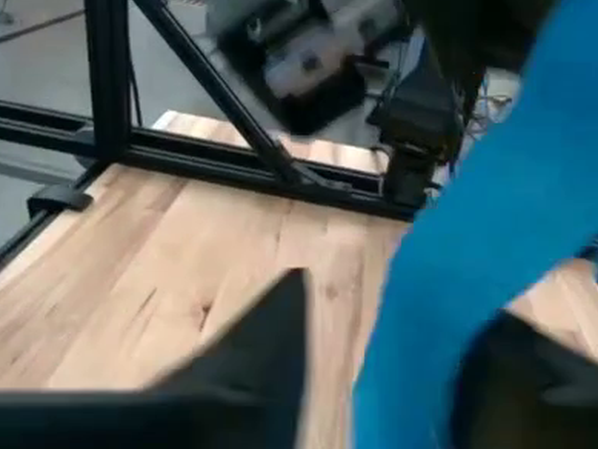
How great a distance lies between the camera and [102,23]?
1.743 feet

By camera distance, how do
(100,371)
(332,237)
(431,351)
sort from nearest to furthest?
1. (431,351)
2. (100,371)
3. (332,237)

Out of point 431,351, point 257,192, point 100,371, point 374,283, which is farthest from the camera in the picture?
point 257,192

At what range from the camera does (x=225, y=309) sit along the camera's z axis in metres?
0.439

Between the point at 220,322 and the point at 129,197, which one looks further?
the point at 129,197

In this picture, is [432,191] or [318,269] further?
[432,191]

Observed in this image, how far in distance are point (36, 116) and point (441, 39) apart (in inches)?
25.62

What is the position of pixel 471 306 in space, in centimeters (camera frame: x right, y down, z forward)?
(2.8, 1.3, 8.0)

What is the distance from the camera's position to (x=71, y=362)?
14.68 inches

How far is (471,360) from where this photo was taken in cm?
7.5

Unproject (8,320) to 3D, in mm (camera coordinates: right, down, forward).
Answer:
(-228, 75, 397)

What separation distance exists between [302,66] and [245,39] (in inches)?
0.80

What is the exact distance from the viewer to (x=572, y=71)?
8.2 centimetres

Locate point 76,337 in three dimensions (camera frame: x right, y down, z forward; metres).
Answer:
(-0.172, 0.088, 0.392)

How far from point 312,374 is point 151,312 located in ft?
0.475

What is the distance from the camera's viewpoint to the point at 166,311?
0.428 meters

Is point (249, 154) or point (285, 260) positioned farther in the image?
point (249, 154)

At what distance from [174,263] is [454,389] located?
42.4 centimetres

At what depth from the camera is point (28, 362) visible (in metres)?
0.368

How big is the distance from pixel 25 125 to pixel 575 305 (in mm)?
680

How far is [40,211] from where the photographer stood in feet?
1.715

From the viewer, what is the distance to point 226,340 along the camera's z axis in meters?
0.073

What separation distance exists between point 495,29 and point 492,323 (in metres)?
0.100
